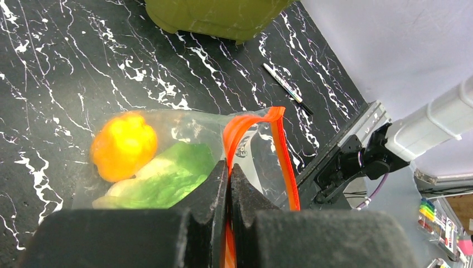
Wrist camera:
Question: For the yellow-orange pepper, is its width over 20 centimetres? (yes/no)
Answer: No

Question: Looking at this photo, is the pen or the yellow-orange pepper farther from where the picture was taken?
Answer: The pen

